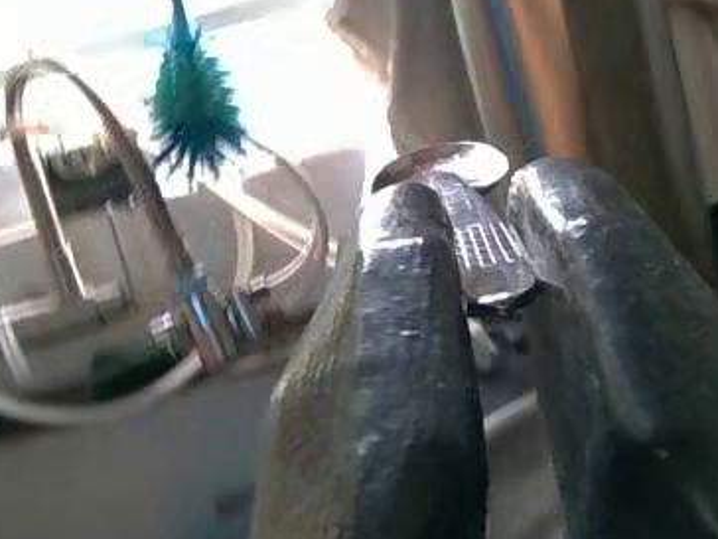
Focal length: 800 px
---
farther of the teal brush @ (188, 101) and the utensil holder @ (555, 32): teal brush
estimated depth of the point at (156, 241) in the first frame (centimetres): 43.8
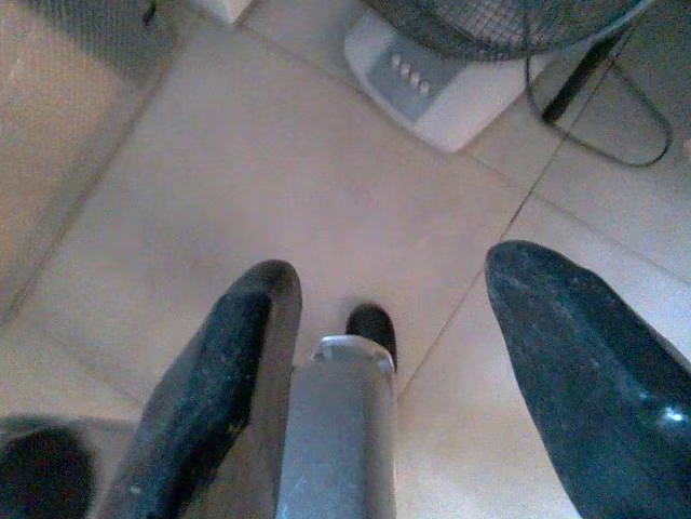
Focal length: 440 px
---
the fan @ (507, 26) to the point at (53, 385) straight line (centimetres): 80.1
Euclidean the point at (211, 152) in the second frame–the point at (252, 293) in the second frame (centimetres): 64.0
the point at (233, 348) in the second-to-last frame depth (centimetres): 43.5
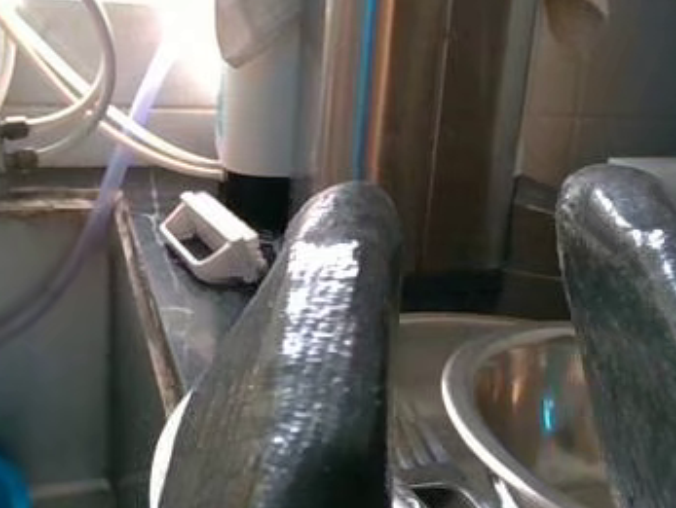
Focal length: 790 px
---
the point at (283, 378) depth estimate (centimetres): 6.2
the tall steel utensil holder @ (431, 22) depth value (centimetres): 36.2
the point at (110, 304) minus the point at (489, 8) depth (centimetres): 15.1
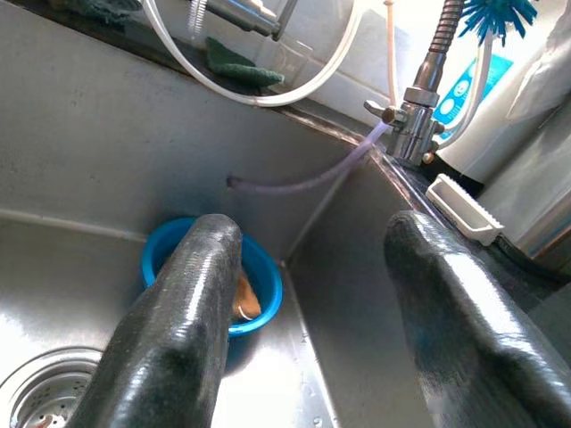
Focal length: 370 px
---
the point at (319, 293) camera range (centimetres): 45.7
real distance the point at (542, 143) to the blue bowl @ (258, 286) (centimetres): 34.6
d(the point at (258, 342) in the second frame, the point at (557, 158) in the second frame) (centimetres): 62.5
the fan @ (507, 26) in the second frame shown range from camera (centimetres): 40.7
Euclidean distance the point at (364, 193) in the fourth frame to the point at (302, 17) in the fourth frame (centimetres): 20.1
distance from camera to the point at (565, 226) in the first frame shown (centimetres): 7.4
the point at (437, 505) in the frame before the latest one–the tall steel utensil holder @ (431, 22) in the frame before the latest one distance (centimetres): 23.1
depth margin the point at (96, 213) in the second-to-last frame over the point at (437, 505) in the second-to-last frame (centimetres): 28.6
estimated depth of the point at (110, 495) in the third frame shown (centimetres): 54.4
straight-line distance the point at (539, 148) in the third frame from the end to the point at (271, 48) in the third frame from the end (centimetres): 42.4
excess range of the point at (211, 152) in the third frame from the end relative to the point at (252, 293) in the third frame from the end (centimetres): 59.1
